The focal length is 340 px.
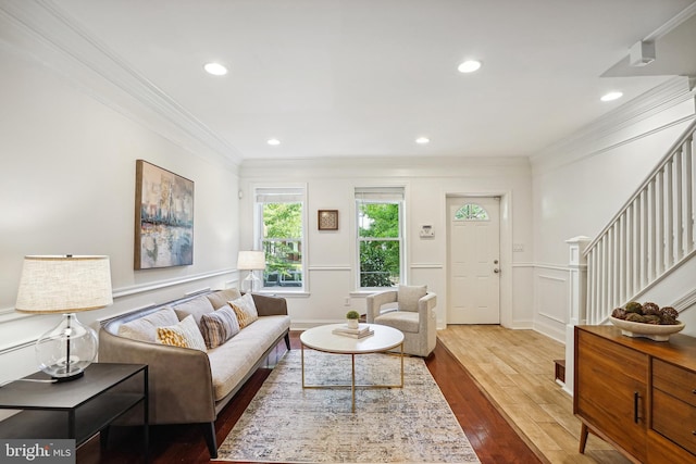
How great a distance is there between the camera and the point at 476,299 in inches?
209

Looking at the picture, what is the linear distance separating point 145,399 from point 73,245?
1054 mm

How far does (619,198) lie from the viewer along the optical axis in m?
3.44

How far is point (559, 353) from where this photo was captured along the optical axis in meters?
3.94

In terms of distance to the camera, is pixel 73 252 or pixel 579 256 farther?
pixel 579 256

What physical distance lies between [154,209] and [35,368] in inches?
55.9

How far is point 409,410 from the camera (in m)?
2.61

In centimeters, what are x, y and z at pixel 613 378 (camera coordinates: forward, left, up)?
(187, -144, -80)

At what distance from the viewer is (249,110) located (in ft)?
10.8

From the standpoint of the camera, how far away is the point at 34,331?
1.89 m

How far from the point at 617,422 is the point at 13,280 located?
10.6ft

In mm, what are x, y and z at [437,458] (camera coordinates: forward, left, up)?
(2039, -530, -1337)

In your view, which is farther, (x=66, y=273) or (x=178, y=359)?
(x=178, y=359)

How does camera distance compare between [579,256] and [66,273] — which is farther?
[579,256]

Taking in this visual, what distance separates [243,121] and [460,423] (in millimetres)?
3341

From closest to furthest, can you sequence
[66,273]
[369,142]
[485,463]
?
[66,273]
[485,463]
[369,142]

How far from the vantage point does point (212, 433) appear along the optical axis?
6.77ft

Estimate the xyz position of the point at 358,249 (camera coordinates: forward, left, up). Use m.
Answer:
(5.27, -0.16, -0.27)

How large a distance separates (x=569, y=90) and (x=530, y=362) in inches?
105

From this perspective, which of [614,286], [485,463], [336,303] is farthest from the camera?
[336,303]

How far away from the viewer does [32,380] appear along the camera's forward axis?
166 cm

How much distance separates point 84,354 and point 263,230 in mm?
3689

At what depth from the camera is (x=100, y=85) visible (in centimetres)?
236
